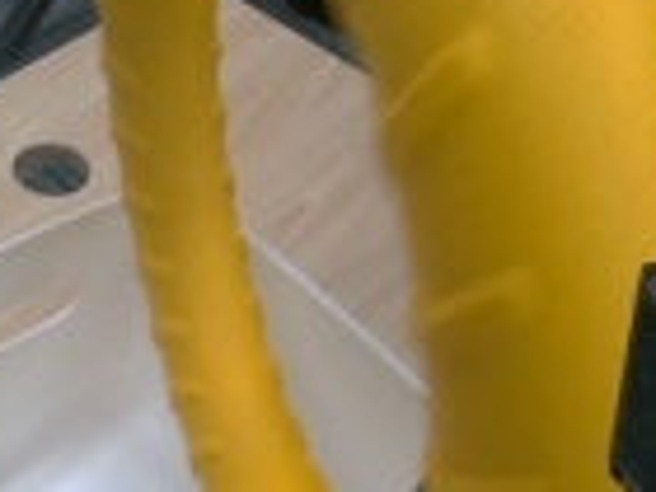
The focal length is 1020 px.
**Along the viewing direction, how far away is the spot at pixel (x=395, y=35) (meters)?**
about 0.15 meters

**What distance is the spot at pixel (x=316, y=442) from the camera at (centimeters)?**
about 45 centimeters

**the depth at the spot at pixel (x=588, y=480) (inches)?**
about 6 inches

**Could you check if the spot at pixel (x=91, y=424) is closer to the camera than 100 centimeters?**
yes

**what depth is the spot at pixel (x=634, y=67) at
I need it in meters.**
about 0.15 meters

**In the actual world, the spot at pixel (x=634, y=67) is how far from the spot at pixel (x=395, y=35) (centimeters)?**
about 3 centimeters

